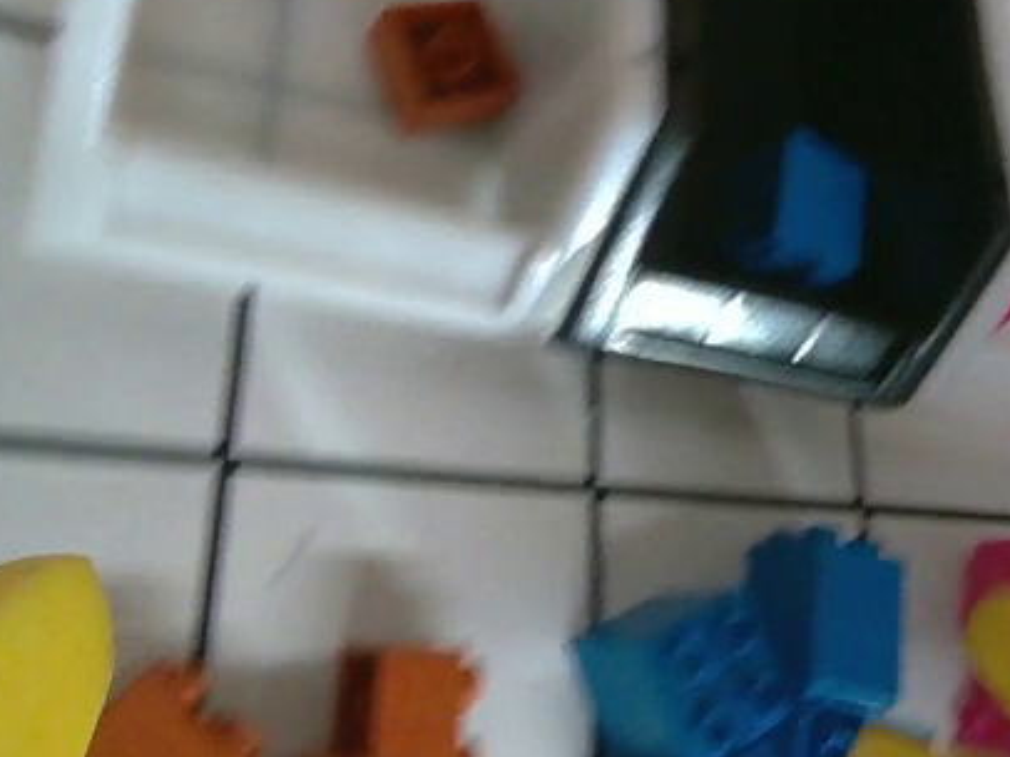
Taking x as the pixel column, increasing rightward, which object would argmin over x return: the orange-brown lego @ column 444, row 65 or the blue brick @ column 682, row 683?
a. the orange-brown lego
b. the blue brick
a. the orange-brown lego
Sliding a ruler held flat across the picture from its bottom edge upward, which of the orange-brown lego @ column 444, row 65 or the blue brick @ column 682, row 683 does the ruler reach first?
a. the blue brick
b. the orange-brown lego
a. the blue brick
In standard pixel coordinates, does the blue lego @ column 797, row 197 have a smaller x-coordinate than the orange-brown lego @ column 444, row 65?
a. no
b. yes
a. no
If the camera panned right, would the blue lego @ column 797, row 197's distance from the centre of the view grow?
a. no
b. yes
a. no
